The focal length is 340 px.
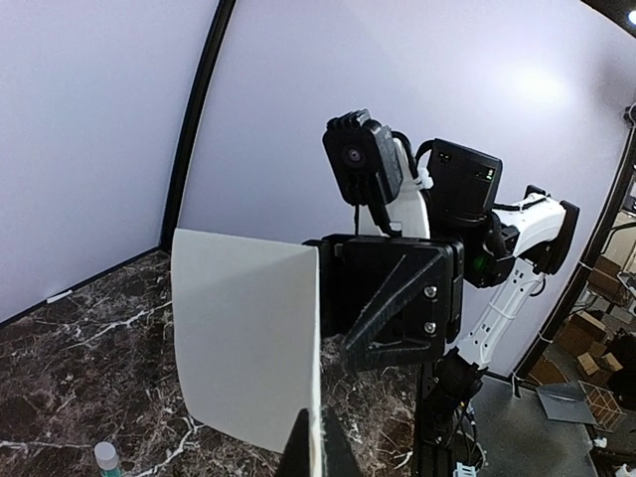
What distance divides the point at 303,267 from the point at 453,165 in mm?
164

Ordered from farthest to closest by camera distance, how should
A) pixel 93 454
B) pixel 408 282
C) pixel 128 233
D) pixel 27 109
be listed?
pixel 128 233 > pixel 27 109 > pixel 93 454 > pixel 408 282

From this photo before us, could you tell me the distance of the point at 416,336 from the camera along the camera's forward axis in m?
0.180

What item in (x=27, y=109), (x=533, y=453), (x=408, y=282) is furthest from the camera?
(x=533, y=453)

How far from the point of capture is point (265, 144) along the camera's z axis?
0.769m

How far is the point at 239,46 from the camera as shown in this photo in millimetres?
723

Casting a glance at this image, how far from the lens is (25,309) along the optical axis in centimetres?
47.9

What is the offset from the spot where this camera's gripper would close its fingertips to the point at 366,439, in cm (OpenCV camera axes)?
(8.9, 27.2, 39.5)

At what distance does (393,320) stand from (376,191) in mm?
78

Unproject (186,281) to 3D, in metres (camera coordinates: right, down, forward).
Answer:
(-0.069, 0.023, 0.181)

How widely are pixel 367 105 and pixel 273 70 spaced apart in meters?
0.233

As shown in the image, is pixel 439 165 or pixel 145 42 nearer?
pixel 439 165

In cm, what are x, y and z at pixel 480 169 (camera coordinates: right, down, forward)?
(12.9, -5.3, 23.4)

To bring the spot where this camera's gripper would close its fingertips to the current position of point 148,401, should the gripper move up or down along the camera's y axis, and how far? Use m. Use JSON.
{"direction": "down", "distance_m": 0.185}

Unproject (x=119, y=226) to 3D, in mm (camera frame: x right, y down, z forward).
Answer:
(-437, -32, 702)

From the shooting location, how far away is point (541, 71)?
545 mm

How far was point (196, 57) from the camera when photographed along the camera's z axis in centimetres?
71.8

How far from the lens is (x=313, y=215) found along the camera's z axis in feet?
2.550

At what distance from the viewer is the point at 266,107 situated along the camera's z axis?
74.5 centimetres

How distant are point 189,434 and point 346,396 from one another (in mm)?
292

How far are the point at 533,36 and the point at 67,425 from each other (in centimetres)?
107.0

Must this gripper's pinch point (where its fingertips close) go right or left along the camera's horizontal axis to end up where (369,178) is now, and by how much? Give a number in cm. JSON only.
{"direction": "right", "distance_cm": 3.2}

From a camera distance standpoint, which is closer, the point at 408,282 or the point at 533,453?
the point at 408,282

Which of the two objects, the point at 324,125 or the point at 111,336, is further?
the point at 324,125

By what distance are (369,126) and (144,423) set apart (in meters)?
0.463

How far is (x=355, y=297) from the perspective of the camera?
0.222m

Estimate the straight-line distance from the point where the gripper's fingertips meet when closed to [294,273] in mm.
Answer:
67
